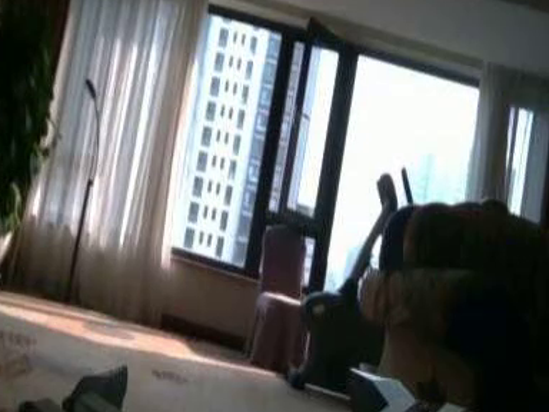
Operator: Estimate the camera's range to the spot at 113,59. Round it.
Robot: 4.1 m
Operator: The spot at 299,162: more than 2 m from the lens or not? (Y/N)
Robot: Y
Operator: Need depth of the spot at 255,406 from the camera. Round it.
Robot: 2.3 m
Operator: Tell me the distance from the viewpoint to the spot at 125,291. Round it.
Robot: 3.8 m
